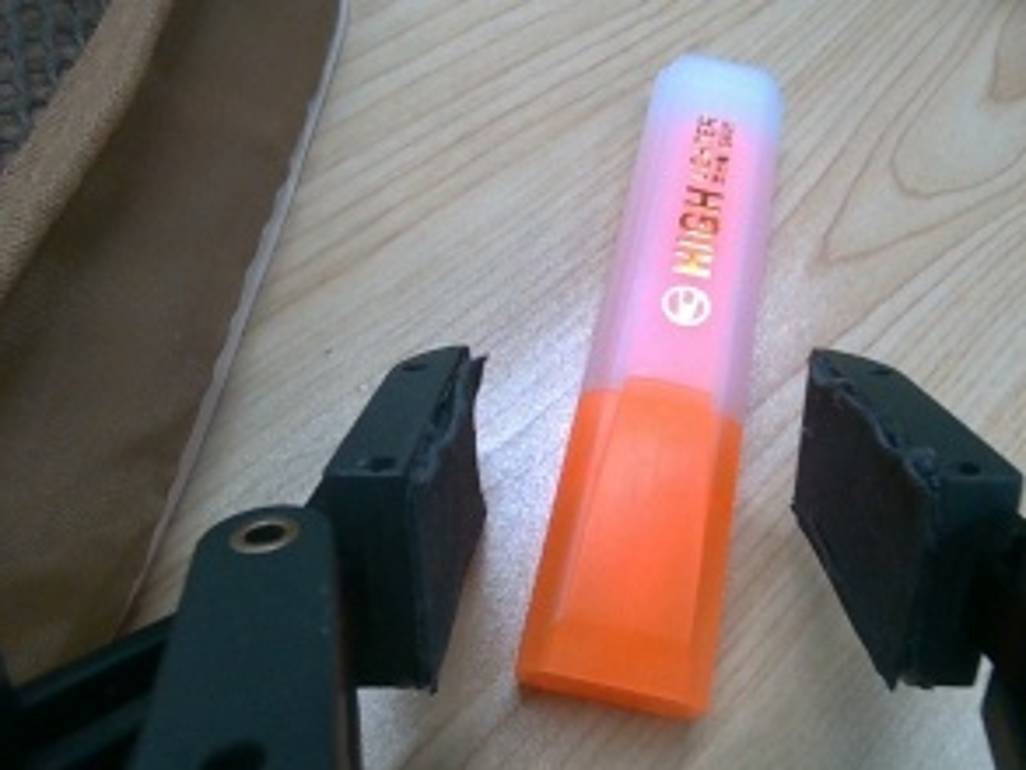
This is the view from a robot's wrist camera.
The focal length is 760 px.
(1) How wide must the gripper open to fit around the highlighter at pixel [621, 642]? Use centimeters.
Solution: 2.2 cm
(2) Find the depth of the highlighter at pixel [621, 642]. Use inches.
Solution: 3.6 in
